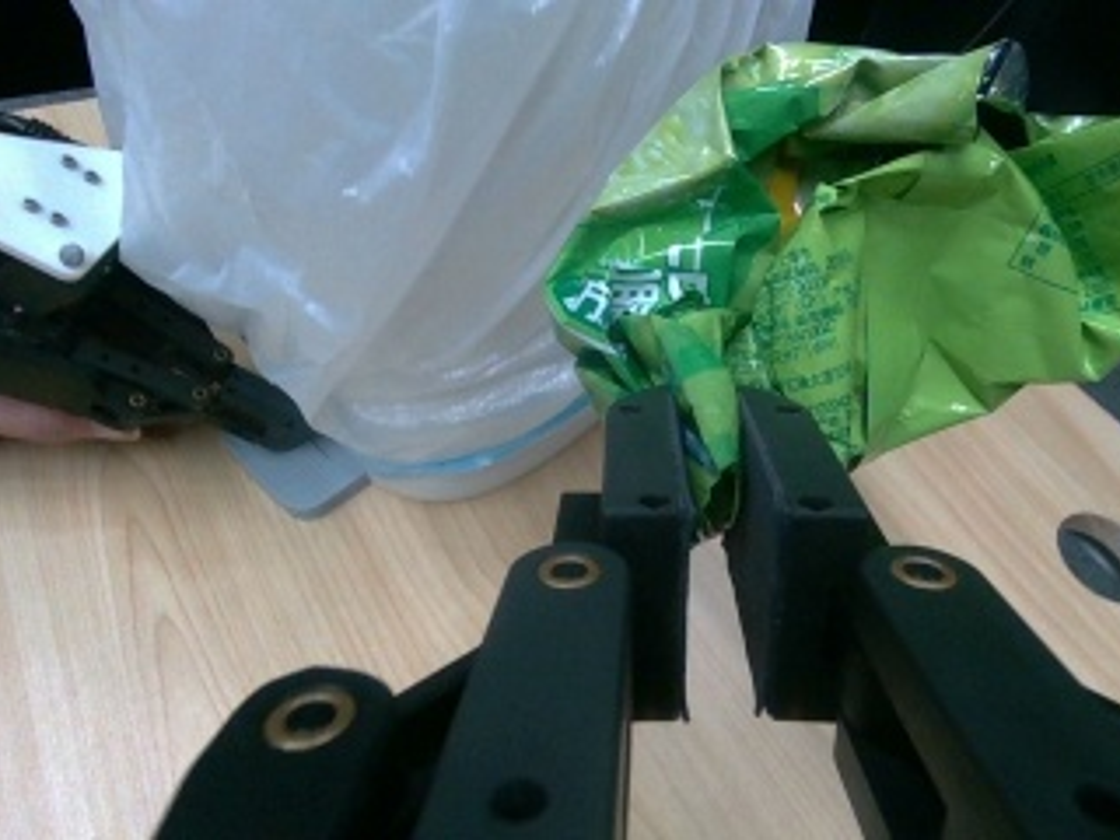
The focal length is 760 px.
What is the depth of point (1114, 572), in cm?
37.5
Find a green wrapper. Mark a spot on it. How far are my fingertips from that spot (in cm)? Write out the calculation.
Where the fingertips would meet: at (685, 463), depth: about 11.2 cm
Green wrapper: at (876, 246), depth: about 12.5 cm
Forward = object depth - fingertip depth = 12.5 - 11.2 = 1.3 cm
Right of the fingertips: about 3.2 cm
Down from the fingertips: about -3.5 cm
Total distance = sqrt(forward^2 + right^2 + down^2) = sqrt(1.3^2 + 3.2^2 + (-3.5)^2) = 4.9 cm
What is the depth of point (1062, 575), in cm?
36.7
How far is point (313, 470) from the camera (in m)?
0.333
